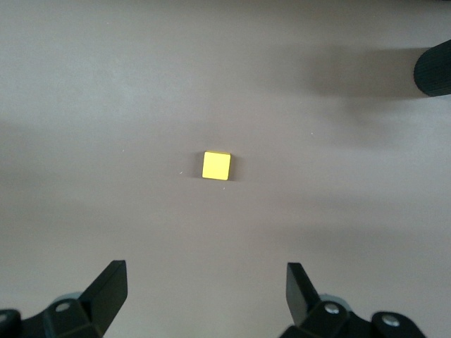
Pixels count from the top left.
How wide does the smooth yellow block at pixel (216, 162) measure?
4.9 centimeters
